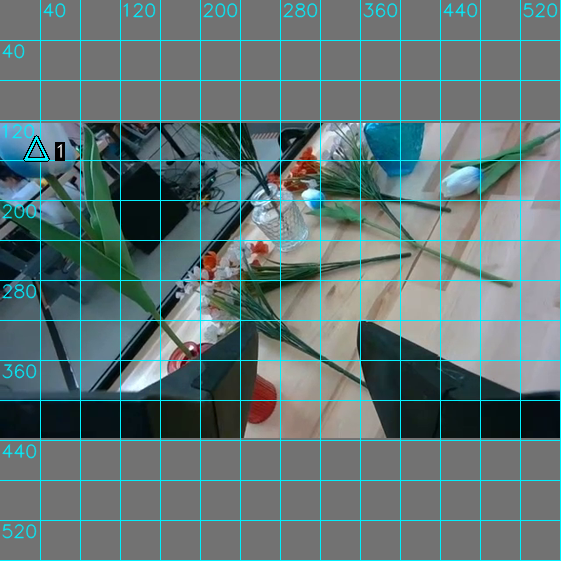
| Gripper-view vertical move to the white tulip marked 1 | up |
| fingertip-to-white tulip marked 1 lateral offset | left 13.3 centimetres |
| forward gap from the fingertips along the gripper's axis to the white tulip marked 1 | 5.8 centimetres |
